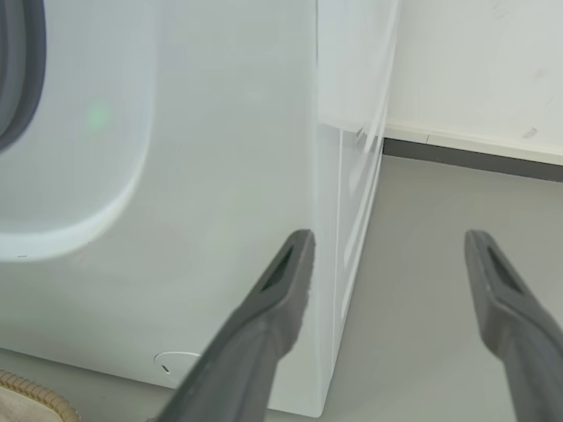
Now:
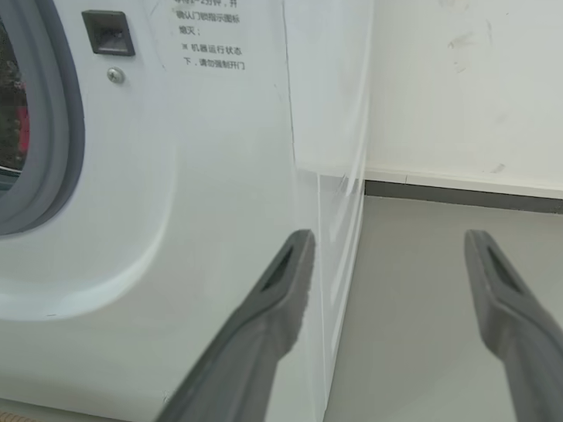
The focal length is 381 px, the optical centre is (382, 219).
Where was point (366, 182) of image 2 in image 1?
[386, 140]
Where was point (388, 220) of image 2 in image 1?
[406, 184]
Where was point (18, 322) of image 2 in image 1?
out of view
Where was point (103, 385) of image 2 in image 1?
[88, 337]
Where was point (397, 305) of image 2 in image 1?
[411, 272]
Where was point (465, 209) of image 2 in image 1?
[489, 175]
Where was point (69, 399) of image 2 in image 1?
[55, 350]
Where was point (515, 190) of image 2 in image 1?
[545, 157]
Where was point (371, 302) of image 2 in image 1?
[384, 267]
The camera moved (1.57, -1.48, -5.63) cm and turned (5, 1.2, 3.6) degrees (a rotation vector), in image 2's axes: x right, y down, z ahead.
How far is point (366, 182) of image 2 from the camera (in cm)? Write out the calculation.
Same point in image 1: (386, 140)
Lens distortion: small
Corrected for the turn = (386, 140) rotated by (-5, -1.2, -3.6) degrees = (374, 174)
Shift in x = 374 - 366 = 8 px, too small to triangulate
Depth by eye: about 93.8 cm
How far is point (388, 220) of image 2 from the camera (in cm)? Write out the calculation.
Same point in image 1: (406, 184)
Lens distortion: small
Corrected for the turn = (406, 184) rotated by (-5, -1.2, -3.6) degrees = (397, 216)
Shift in x = 397 - 388 = 9 px, too small to triangulate
Depth by eye: about 88.5 cm
